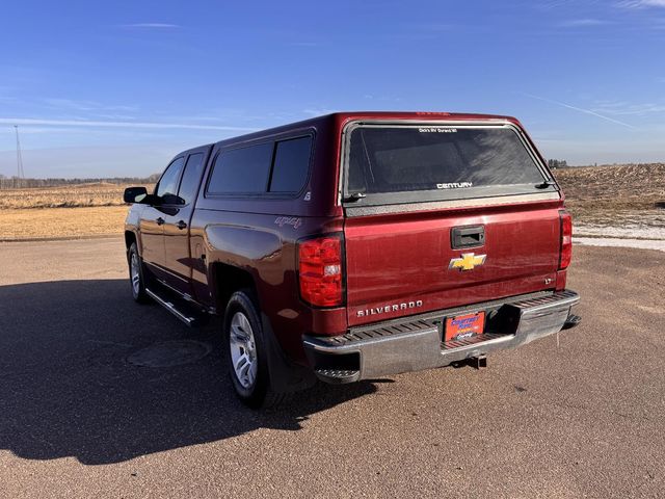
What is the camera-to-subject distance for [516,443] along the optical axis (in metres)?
3.33

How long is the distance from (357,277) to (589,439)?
185 cm

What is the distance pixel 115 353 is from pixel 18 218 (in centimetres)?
2465

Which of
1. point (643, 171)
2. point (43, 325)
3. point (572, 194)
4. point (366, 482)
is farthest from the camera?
point (643, 171)

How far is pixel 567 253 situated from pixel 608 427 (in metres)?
1.24

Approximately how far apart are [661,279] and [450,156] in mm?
6190

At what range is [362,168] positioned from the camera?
3.29 metres

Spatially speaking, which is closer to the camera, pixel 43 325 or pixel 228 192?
pixel 228 192

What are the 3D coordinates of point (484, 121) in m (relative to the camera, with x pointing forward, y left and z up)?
(3.90, -1.13, 0.95)

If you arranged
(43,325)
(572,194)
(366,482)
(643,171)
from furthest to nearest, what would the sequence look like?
(643,171)
(572,194)
(43,325)
(366,482)

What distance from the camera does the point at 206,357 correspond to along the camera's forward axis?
5.04 m

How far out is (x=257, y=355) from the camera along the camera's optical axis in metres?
3.62

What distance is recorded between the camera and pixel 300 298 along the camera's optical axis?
312 cm

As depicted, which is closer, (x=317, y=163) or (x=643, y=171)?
(x=317, y=163)

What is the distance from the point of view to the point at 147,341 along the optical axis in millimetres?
5586

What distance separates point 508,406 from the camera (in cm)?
385

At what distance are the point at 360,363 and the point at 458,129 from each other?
6.09 feet

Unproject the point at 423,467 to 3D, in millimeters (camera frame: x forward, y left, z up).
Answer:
(3072, -532, -1274)

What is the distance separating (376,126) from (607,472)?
2.48m

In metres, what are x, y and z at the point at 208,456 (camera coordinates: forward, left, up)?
(3.24, 0.77, -1.28)

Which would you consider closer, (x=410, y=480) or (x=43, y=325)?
(x=410, y=480)

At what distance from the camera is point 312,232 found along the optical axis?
9.99ft

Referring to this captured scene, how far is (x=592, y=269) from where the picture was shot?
29.3ft
